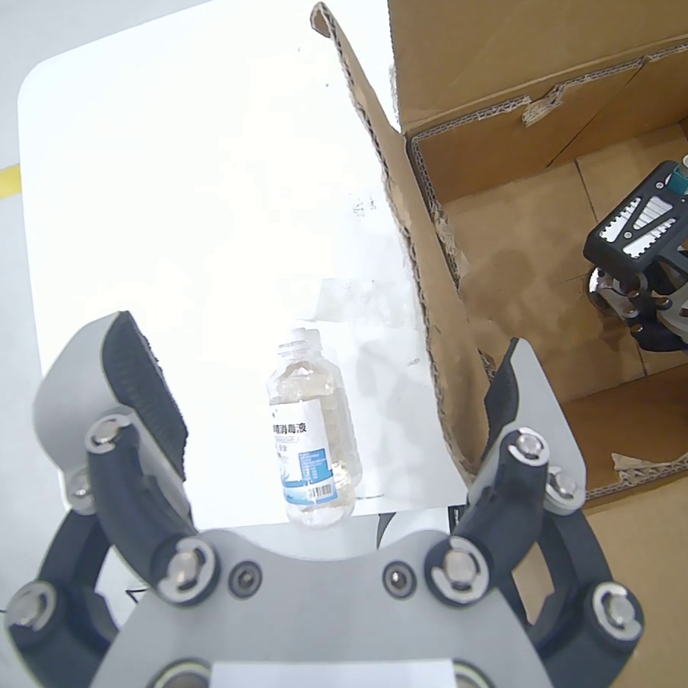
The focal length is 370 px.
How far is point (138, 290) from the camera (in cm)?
40.5
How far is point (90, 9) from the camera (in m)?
1.099
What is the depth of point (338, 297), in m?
0.377
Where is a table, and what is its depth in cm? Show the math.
Position in the image: (158, 185)
Endpoints: (186, 12), (268, 522)
Apparent span = √((268 − 186)² + (522 − 12)²) = 517 px
True span ≈ 58.3 cm
Distance = focal length × true span / apparent span = 370 × 58.3 / 517 = 41.7 cm
